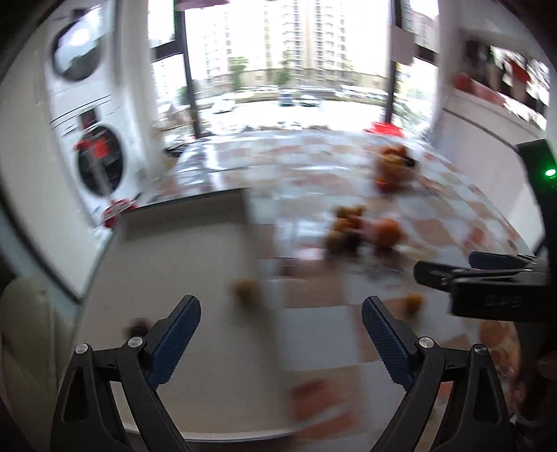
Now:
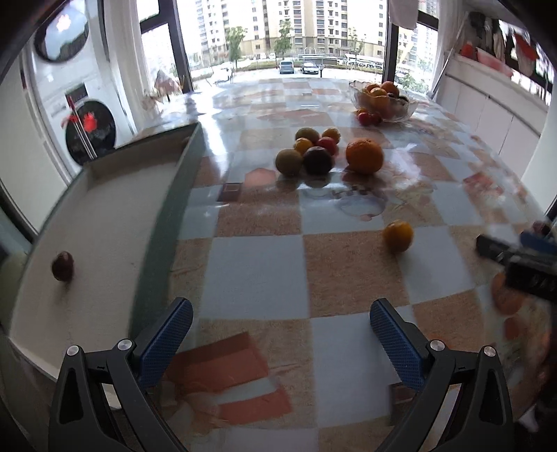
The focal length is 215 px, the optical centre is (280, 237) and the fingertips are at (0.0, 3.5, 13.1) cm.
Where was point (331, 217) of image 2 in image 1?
[365, 288]
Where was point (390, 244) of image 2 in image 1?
[409, 307]
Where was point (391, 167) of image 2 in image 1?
[405, 238]
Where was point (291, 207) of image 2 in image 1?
[336, 281]
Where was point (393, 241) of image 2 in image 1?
[411, 304]
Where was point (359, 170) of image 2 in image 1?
[382, 246]
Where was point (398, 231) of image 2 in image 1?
[414, 296]
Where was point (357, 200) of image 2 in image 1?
[382, 273]
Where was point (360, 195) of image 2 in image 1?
[384, 268]
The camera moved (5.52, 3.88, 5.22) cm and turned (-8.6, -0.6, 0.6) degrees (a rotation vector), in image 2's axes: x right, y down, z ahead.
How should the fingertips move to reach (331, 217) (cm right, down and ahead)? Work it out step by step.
Same point in image 1: (365, 288)
Lens distortion: too large to triangulate
Depth by eye ≈ 16.8 cm
Right of the camera ≈ 4.1 cm
Down from the camera ≈ -1.7 cm
Offset = (right, down, depth) - fingertips = (4.1, -1.7, 16.8) - (0.0, 3.5, 13.1) = (4.1, -5.2, 3.7) cm
Between the fingers? no
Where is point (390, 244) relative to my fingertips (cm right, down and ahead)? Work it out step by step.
Same point in image 1: (409, 307)
Lens distortion: too large to triangulate
Depth by eye ≈ 13.9 cm
Right of the camera ≈ 7.8 cm
Down from the camera ≈ 0.5 cm
Offset = (right, down, depth) - fingertips = (7.8, 0.5, 13.9) - (0.0, 3.5, 13.1) = (7.8, -3.0, 0.8) cm
Between the fingers? no
